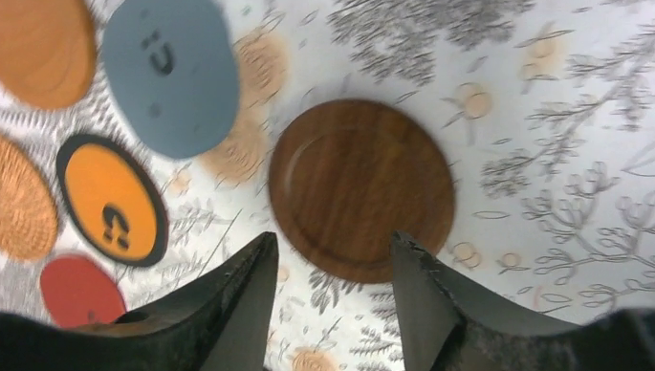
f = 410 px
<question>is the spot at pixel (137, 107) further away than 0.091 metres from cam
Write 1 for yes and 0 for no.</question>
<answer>1</answer>
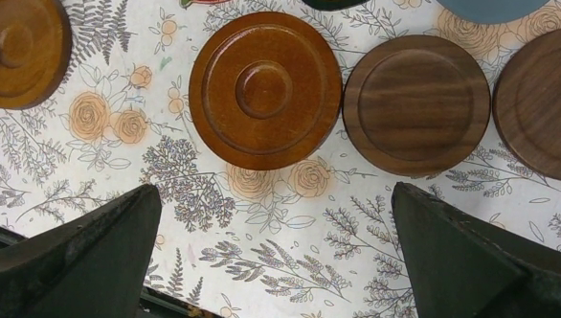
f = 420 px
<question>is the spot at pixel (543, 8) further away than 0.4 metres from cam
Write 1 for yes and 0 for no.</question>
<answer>0</answer>
